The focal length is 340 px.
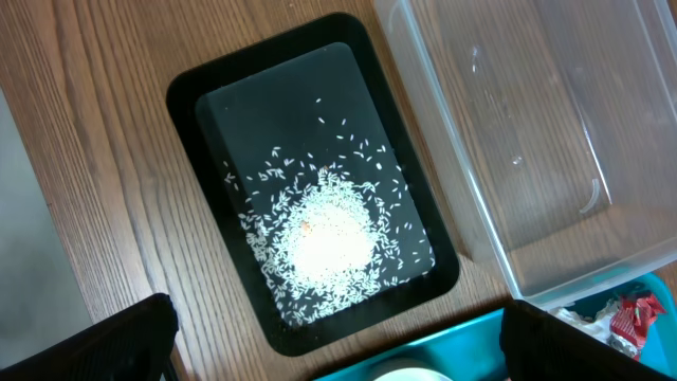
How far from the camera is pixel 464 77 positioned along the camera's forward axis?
0.348 m

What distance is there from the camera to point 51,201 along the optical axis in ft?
1.089

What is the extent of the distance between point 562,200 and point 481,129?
11.3 centimetres

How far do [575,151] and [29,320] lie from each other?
1561mm

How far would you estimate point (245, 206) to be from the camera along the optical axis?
338mm

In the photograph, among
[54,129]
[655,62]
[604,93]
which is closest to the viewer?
[655,62]

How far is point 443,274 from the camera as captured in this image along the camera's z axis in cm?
34.5

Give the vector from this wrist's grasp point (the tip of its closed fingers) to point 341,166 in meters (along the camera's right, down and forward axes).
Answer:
(0.002, -0.058, 0.246)

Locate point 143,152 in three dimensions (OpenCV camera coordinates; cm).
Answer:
(-19.3, -3.8, 33.5)

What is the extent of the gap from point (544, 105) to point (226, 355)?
41.2cm

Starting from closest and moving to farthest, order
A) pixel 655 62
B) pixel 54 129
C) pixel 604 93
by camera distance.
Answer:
pixel 655 62 → pixel 54 129 → pixel 604 93

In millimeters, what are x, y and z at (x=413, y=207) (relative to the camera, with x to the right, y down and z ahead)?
(74, 16, 346)

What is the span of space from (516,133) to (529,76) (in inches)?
2.38

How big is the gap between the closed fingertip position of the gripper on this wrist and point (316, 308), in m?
0.263

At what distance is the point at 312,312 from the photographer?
1.128ft

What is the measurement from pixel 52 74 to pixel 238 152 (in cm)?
19.5

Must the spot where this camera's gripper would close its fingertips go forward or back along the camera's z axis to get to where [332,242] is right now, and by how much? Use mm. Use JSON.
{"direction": "forward", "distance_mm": 246}

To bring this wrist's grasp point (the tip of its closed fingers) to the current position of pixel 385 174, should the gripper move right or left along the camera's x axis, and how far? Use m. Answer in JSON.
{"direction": "right", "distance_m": 0.047}

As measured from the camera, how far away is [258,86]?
0.335 metres

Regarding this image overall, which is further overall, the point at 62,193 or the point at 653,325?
the point at 653,325

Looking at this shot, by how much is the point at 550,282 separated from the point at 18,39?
58.1cm

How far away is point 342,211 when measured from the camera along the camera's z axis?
34.1 centimetres

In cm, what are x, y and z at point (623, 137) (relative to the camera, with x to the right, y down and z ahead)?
(29.7, -5.7, 35.6)

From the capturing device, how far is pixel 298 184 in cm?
34.0

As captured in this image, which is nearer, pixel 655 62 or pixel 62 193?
pixel 655 62

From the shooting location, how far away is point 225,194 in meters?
0.336
